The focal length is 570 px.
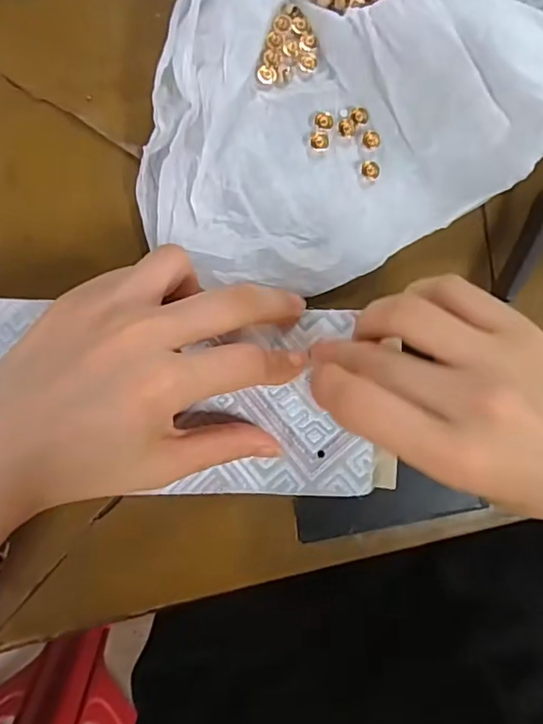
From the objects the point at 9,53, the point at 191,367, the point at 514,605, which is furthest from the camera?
the point at 514,605

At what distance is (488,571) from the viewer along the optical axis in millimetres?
458

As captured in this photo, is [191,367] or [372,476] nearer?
[191,367]

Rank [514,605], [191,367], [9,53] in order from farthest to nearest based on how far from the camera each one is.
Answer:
[514,605] → [9,53] → [191,367]

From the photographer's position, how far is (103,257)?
0.924ft

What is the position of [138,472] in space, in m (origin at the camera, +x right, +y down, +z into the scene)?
(-0.054, 0.044, 0.238)

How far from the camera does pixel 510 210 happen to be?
1.009 ft

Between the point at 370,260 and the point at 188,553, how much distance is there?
174 mm

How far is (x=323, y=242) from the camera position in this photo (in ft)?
0.96

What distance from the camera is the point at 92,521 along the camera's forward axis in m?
0.29

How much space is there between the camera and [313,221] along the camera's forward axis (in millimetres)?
292

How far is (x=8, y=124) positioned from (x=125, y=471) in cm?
18.1

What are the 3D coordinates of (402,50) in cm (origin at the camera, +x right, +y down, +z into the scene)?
(6.5, -15.5, 26.8)

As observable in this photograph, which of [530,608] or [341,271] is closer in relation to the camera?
[341,271]

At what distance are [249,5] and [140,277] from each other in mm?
140

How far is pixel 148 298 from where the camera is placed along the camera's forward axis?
0.24m

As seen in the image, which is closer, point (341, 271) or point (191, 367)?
point (191, 367)

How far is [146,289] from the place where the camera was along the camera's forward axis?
0.24 metres

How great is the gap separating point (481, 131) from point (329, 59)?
88 mm

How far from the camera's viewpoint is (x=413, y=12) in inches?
9.99

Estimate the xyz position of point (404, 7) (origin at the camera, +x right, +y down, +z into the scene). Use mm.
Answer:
(64, -169, 255)

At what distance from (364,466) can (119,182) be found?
188 mm

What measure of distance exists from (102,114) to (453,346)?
8.10 inches
